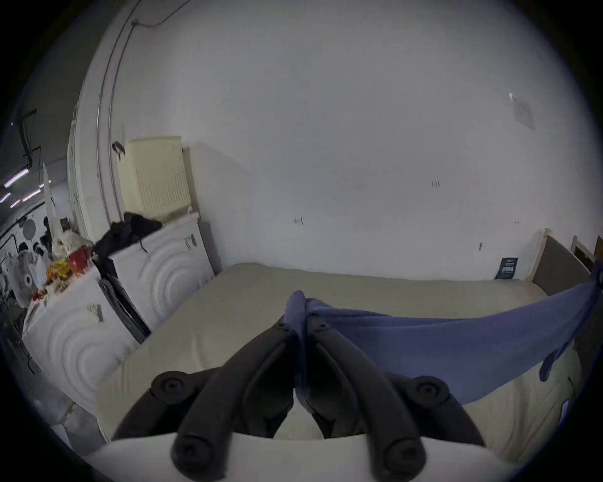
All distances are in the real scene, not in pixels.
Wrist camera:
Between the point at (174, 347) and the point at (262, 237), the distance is 28 inches.
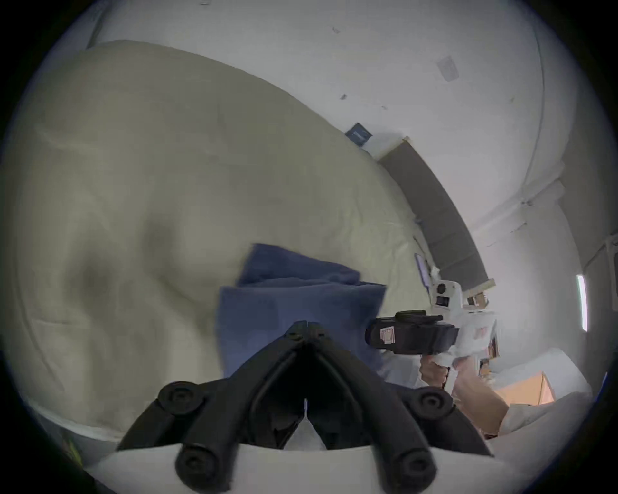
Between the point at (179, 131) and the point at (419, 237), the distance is 43 inches.
